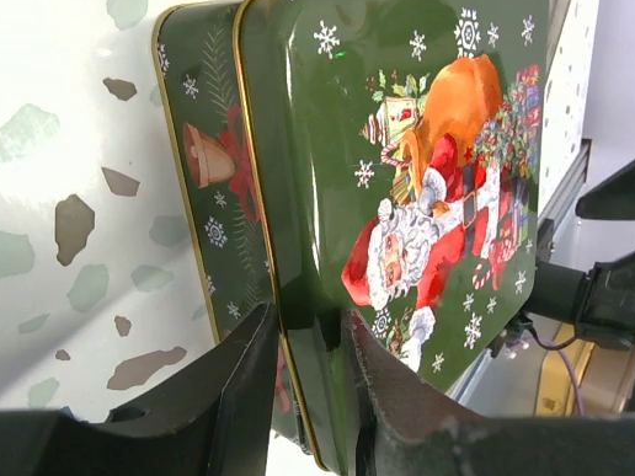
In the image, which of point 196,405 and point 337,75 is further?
point 337,75

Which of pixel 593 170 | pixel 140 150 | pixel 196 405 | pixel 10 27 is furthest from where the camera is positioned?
pixel 593 170

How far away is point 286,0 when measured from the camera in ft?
0.360

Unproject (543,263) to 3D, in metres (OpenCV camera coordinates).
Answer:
(0.261, 0.030, 0.544)

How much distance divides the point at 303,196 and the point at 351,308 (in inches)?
1.46

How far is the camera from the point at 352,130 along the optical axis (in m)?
0.129

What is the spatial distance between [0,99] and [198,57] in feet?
0.156

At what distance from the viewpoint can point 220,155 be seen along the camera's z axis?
13.7 centimetres

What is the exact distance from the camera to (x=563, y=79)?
1.719ft

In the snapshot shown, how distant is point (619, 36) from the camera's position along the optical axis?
24.09 inches

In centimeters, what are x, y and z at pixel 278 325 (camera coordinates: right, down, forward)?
(-1.2, 2.7, 14.7)

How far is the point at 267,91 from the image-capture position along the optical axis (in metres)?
0.115

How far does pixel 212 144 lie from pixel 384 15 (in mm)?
59

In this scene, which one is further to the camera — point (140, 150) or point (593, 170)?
point (593, 170)

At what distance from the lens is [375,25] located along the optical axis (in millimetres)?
127

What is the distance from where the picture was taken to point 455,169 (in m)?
0.173

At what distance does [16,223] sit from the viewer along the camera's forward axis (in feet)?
0.409

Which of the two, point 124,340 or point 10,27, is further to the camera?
point 124,340

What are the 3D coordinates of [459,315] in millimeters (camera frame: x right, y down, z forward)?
(59, 32, 198)

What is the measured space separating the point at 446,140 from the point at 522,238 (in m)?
0.094

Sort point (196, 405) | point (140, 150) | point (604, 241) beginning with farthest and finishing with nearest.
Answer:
1. point (604, 241)
2. point (140, 150)
3. point (196, 405)

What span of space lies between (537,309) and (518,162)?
376mm

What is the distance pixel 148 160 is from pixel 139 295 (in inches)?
1.76
